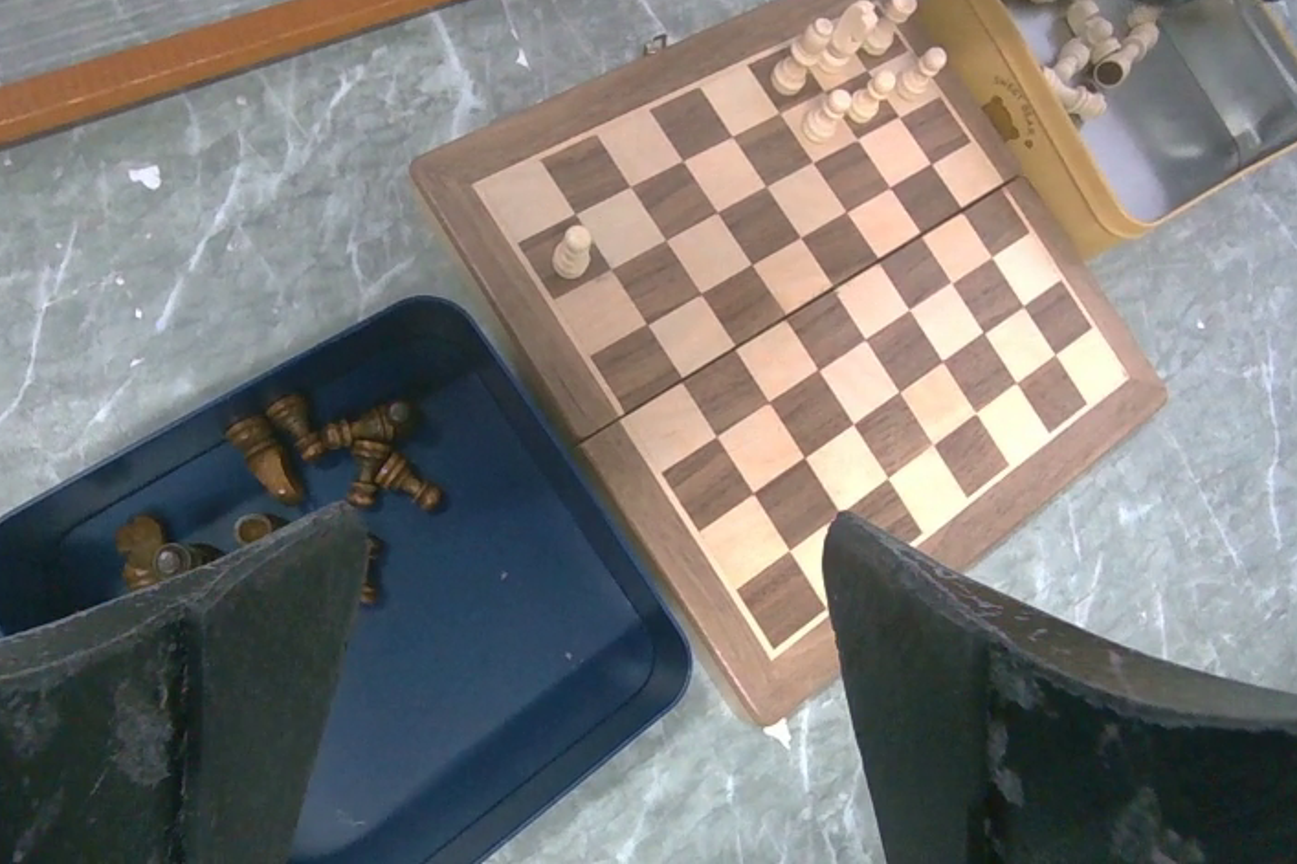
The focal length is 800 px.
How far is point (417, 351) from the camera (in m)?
0.35
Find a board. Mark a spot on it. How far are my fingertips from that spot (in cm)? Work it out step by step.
Where the fingertips would meet: at (590, 522), depth ≈ 14.9 cm
Board: at (914, 409), depth ≈ 37.8 cm
Forward = object depth − fingertip depth = 37.8 − 14.9 = 22.9 cm
Right of the fingertips ≈ 14.5 cm
Down from the fingertips ≈ -2.6 cm
Distance = √(forward² + right² + down²) = √(22.9² + 14.5² + (-2.6)²) = 27.2 cm
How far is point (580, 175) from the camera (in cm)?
36.1
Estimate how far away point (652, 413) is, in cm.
34.6
